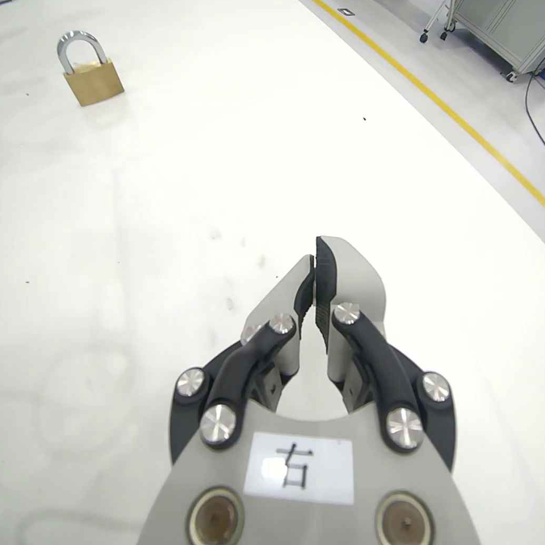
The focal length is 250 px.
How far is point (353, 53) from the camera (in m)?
0.36
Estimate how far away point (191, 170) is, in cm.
22.6
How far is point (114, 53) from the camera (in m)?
0.27
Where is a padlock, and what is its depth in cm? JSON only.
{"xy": [91, 78], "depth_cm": 21.7}
